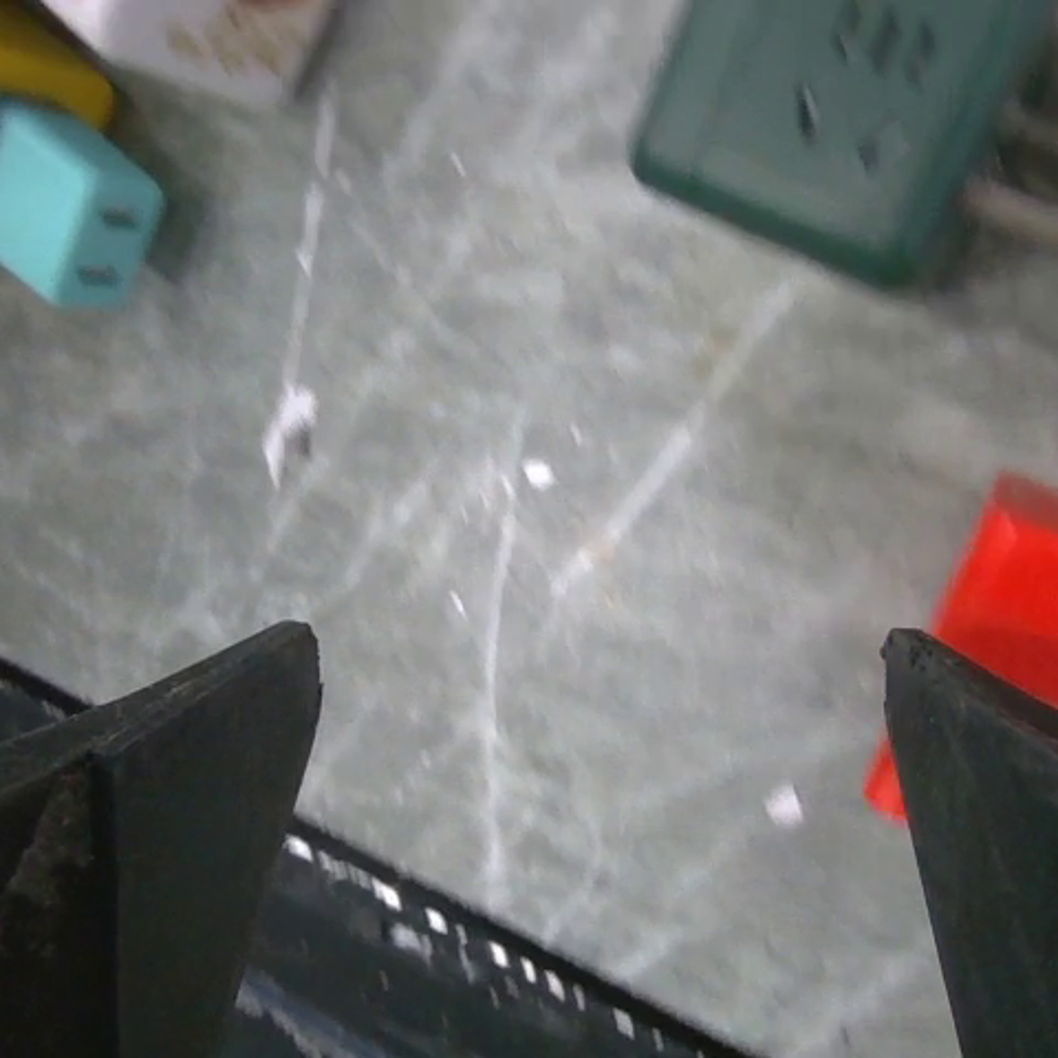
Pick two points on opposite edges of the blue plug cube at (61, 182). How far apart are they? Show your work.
True span ≈ 4.5 cm
Opposite edges: (16, 274), (89, 126)
Apparent span = √((89 − 16)² + (274 − 126)²) = 165 px
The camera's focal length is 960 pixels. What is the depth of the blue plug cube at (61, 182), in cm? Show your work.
Distance = focal length × true span / apparent span = 960 × 4.5 / 165 = 26.2 cm
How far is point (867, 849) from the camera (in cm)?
23.6
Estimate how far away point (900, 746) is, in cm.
13.8
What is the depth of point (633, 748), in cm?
25.6
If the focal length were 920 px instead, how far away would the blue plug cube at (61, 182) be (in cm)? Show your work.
Distance = focal length × true span / apparent span = 920 × 4.5 / 165 = 25.1 cm
